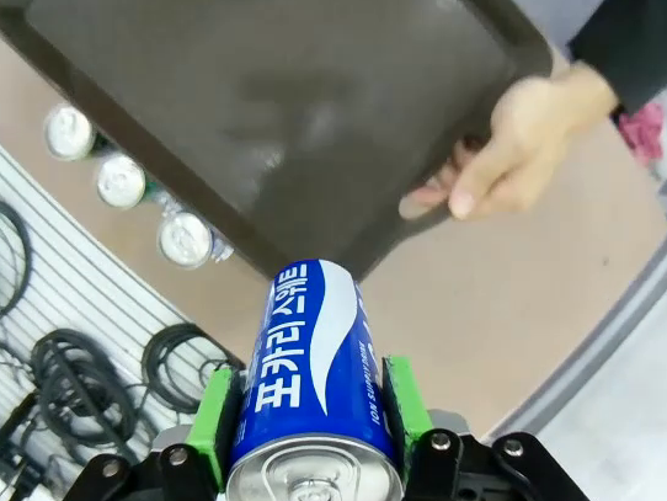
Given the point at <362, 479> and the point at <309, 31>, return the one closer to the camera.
the point at <362, 479>
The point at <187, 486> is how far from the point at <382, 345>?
around 51.4 cm
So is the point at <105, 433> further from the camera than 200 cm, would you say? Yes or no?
no
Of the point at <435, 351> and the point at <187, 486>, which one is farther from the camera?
the point at <435, 351>
